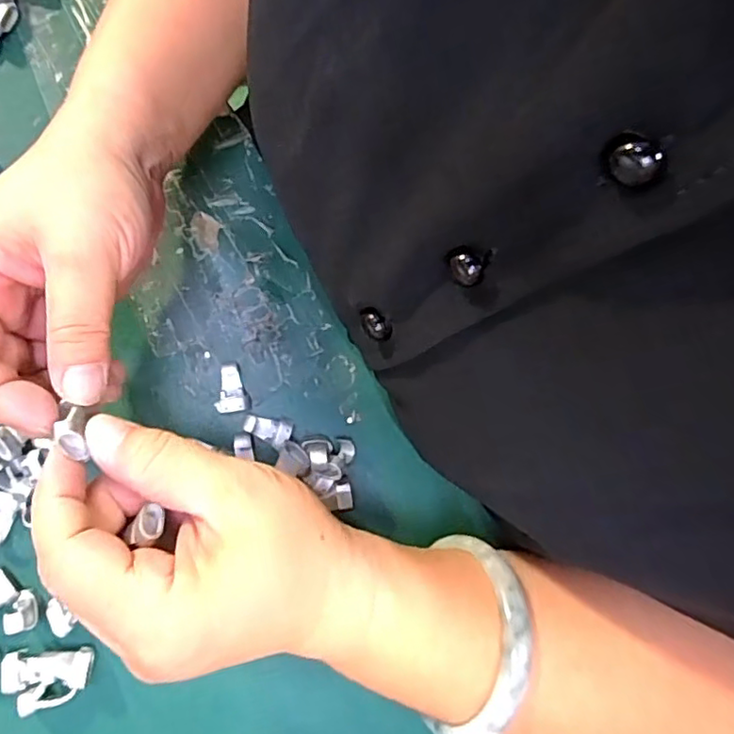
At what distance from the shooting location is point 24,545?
26.2 centimetres

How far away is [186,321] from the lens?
0.912ft

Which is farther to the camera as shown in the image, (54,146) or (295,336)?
(295,336)

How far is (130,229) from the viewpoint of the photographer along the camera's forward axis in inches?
7.75

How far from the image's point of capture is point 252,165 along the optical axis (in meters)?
0.29

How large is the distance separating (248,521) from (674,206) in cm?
14.4

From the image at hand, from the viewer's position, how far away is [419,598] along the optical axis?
217 mm

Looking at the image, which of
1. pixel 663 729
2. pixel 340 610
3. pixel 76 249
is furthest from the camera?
pixel 663 729

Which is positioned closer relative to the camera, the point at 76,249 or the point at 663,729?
the point at 76,249

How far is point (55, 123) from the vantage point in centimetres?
20.0

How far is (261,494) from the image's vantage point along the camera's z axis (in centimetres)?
19.9

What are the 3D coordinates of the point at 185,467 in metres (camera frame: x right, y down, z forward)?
(-0.060, 0.031, 0.191)

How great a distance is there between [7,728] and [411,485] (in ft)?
0.67

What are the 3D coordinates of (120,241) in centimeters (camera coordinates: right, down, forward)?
(-8.7, -4.4, 19.3)

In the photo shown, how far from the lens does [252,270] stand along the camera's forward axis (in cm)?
28.3

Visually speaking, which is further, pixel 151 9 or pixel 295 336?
pixel 295 336

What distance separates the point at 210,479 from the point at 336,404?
10.2cm

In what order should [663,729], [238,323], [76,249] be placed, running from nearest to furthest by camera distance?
1. [76,249]
2. [663,729]
3. [238,323]

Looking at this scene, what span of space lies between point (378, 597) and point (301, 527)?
0.114ft

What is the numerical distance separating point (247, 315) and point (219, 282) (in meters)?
0.02

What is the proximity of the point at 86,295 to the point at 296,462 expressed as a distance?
4.70 inches

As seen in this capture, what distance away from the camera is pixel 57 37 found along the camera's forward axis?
0.908 feet

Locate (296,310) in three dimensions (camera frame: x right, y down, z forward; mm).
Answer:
(-37, -30, 288)
